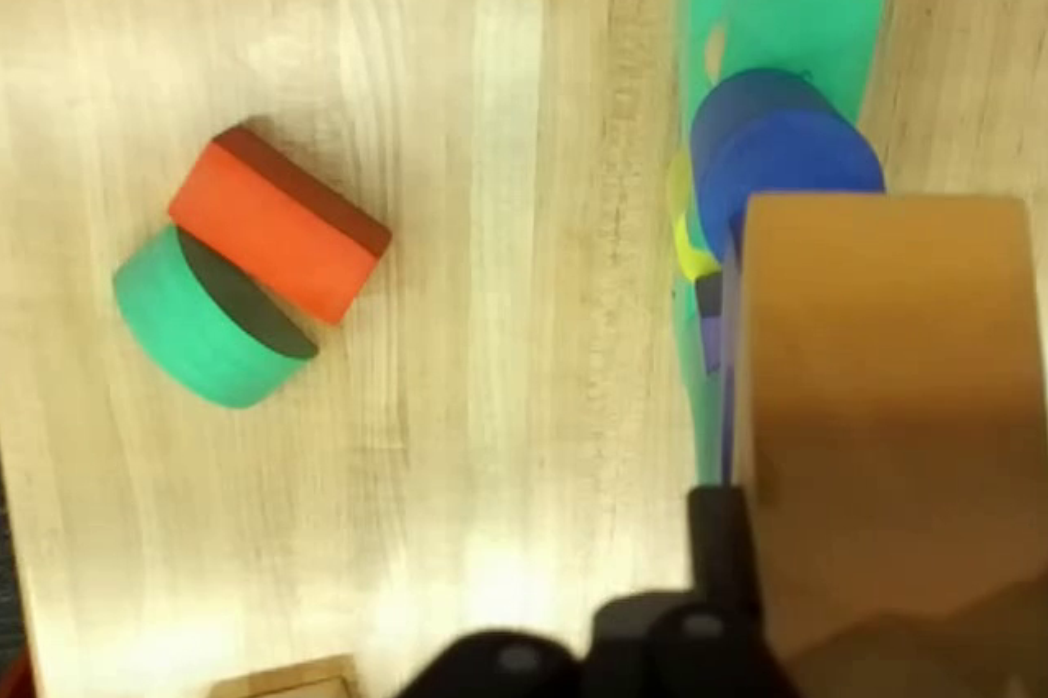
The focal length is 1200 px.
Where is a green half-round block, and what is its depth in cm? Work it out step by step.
Position in the image: (212, 327)
Edges: (136, 253), (273, 390)
Apparent span = √((273 − 136)² + (390 − 253)²) = 194 px
Physical span ≈ 7.5 cm
Depth = focal length × physical span ÷ apparent span = 1200 × 7.5 ÷ 194 = 46.4 cm
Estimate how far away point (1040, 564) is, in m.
0.148
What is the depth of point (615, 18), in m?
0.474
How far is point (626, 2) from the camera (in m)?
0.471
